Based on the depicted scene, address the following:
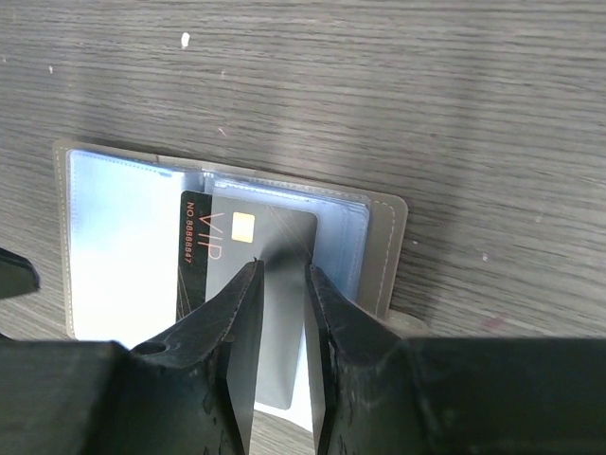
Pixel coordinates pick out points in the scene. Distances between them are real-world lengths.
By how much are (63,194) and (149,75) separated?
83 millimetres

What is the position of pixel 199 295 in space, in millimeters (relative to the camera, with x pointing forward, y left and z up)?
(170, 43, -28)

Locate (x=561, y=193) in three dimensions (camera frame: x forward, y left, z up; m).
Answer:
(0.119, -0.074, 0.010)

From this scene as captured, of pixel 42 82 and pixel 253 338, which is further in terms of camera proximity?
pixel 42 82

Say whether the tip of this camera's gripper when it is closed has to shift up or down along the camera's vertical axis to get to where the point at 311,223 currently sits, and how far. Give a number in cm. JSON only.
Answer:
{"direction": "up", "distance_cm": 1.9}

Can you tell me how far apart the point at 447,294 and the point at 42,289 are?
0.730ft

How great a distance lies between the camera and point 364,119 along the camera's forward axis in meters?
0.136

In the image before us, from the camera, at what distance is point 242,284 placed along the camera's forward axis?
0.393 ft

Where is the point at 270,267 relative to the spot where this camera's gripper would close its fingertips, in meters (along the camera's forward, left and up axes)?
(0.008, 0.004, 0.002)

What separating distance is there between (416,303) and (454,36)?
0.282 feet

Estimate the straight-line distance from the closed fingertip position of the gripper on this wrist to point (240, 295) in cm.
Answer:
4.0

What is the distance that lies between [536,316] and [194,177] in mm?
131

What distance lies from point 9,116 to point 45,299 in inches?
4.09

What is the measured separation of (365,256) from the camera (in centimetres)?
14.7

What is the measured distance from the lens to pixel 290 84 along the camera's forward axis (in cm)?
14.3

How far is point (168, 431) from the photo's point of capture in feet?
0.170

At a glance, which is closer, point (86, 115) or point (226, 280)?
point (226, 280)

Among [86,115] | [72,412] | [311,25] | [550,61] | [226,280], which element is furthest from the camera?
[86,115]

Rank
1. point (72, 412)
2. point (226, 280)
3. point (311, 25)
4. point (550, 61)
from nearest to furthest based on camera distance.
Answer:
point (72, 412) < point (550, 61) < point (311, 25) < point (226, 280)

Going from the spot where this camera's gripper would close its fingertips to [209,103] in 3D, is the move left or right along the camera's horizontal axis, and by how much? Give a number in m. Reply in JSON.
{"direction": "left", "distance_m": 0.028}

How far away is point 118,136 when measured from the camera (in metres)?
0.181

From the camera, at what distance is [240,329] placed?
3.82 inches

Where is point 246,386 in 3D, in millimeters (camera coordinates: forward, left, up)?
(113, 16, -44)

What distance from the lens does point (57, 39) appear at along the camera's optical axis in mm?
182

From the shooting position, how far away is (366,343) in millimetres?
79

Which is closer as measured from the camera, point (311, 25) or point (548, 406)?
point (548, 406)

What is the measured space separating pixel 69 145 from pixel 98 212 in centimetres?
3.8
